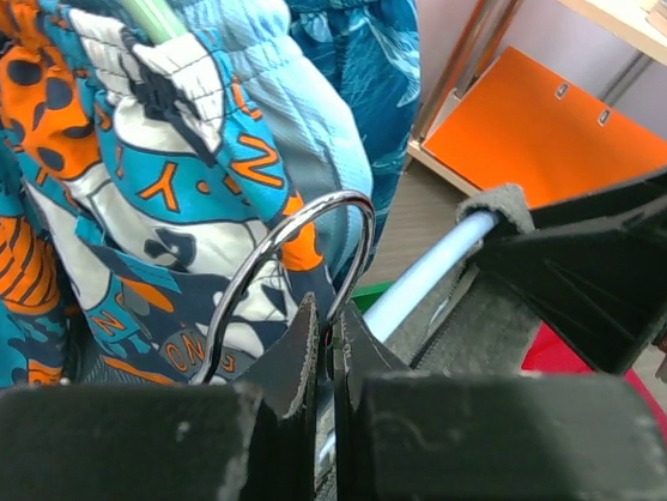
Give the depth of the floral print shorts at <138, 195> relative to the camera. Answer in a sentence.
I'd say 18.8 cm.
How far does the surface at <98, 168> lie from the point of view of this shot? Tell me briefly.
About 20.8 cm.
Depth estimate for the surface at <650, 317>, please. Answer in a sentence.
The camera is 17.6 cm from the surface at <650, 317>.
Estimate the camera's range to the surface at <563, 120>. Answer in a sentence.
I'd say 73.7 cm.
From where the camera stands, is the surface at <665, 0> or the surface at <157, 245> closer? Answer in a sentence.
It's the surface at <157, 245>.
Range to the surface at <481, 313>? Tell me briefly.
Around 23.1 cm.
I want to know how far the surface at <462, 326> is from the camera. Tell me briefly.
Somewhere near 23.0 cm.
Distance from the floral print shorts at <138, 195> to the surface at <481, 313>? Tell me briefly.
About 16.6 cm.
